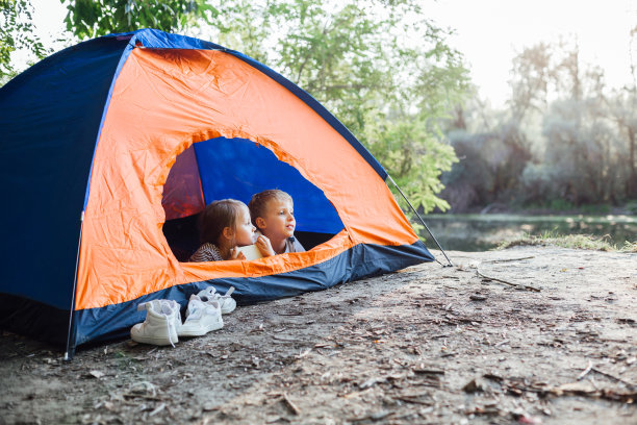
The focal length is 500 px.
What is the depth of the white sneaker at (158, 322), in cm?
227.1
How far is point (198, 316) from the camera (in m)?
2.441
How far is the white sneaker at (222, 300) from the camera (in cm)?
273.6
